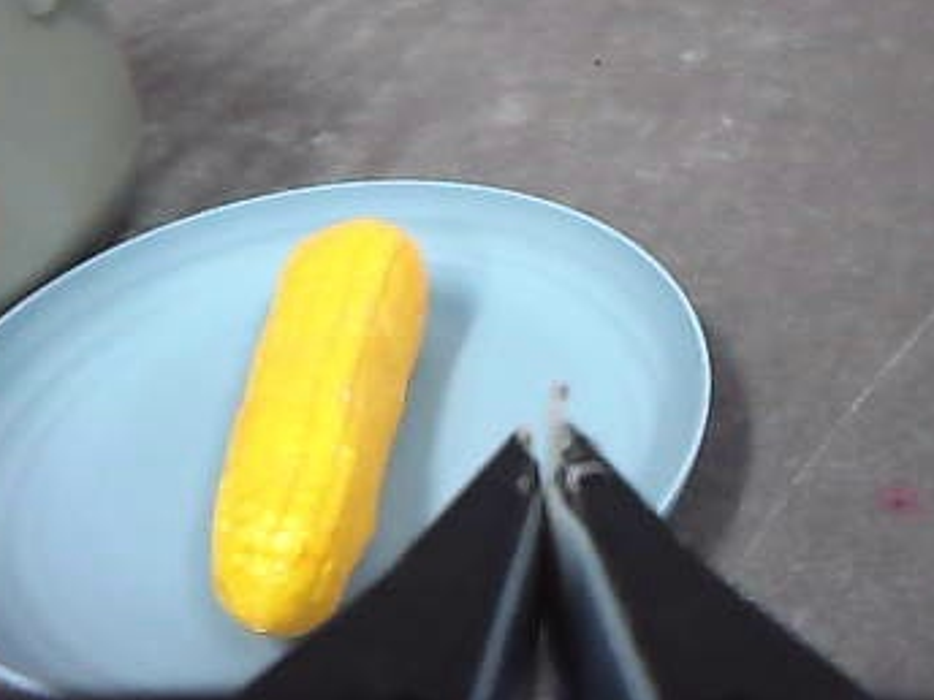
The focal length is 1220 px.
the corn breadth: 4cm
distance from camera to the corn: 28cm
